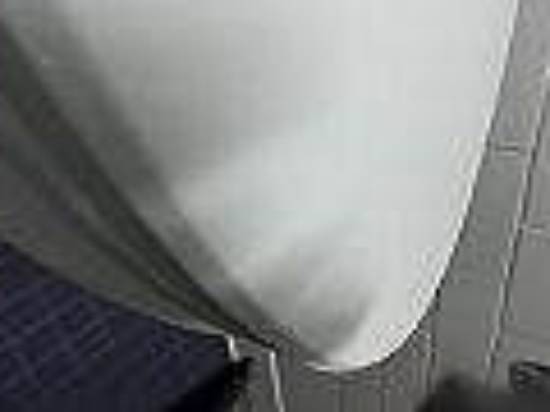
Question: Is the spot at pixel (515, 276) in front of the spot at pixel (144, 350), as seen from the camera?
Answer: yes

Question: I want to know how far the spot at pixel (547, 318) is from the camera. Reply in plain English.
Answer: Roughly 42.7 centimeters.

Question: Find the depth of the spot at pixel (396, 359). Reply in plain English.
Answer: I'd estimate 60.5 centimeters.

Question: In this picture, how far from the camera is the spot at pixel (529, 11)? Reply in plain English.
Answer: The camera is 33.4 centimeters from the spot at pixel (529, 11).

